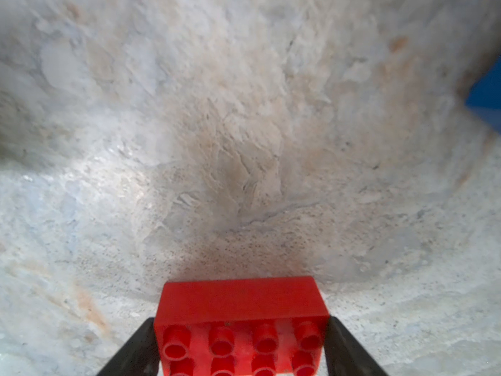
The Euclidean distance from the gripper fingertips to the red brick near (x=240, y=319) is 0.012 m.
